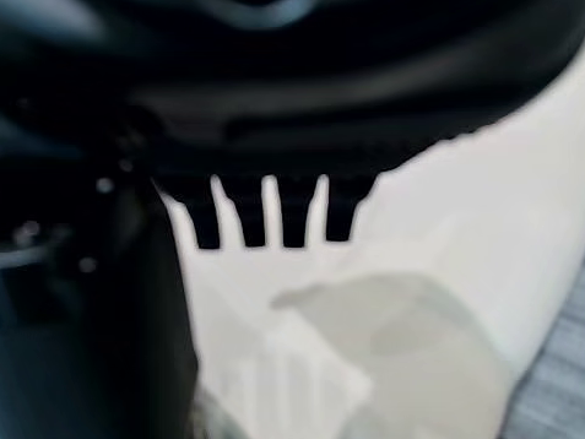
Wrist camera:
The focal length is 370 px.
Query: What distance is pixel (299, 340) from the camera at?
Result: about 266 mm
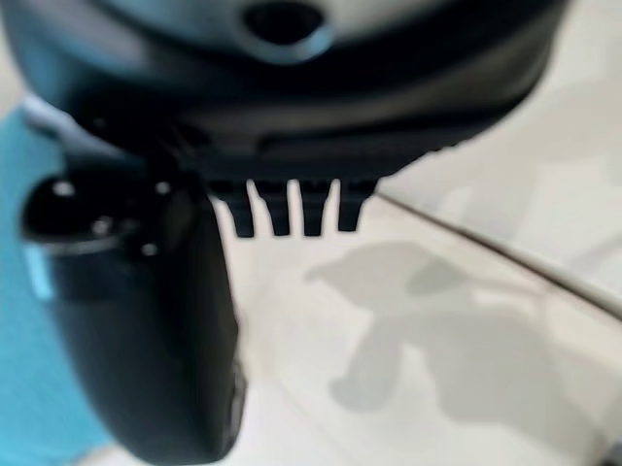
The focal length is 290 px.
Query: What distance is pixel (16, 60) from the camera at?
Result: about 46 mm
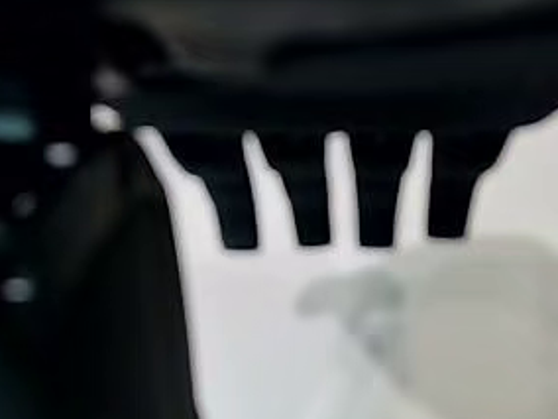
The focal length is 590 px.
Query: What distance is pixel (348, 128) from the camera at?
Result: about 78 mm
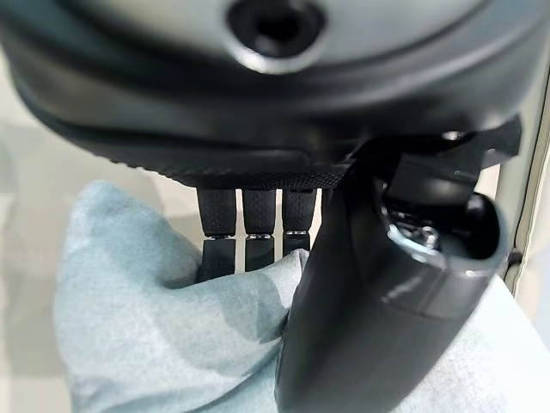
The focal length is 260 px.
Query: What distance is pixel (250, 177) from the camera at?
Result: about 91 mm
